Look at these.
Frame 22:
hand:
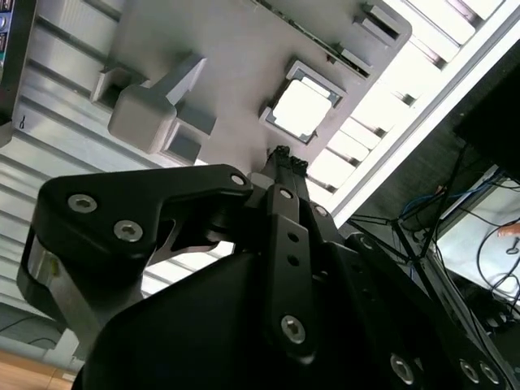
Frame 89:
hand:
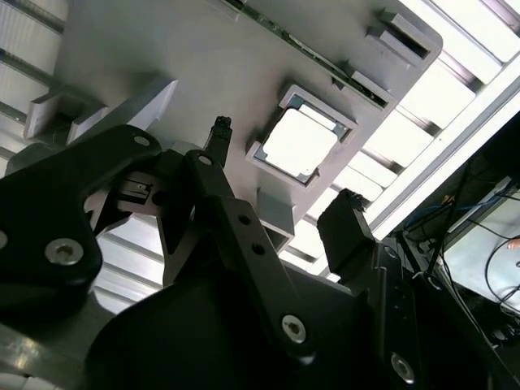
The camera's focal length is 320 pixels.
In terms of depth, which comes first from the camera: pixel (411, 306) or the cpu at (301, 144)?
Pixel (411, 306)

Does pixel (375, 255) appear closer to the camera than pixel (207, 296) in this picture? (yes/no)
No

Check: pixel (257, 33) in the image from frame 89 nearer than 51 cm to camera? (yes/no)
Yes

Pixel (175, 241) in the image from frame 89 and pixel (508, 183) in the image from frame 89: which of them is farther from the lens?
Pixel (508, 183) in the image from frame 89

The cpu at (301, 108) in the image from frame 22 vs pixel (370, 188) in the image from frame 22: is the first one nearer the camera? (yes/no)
Yes

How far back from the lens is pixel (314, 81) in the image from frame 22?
28.4 cm

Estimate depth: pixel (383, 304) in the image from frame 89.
8.2 cm

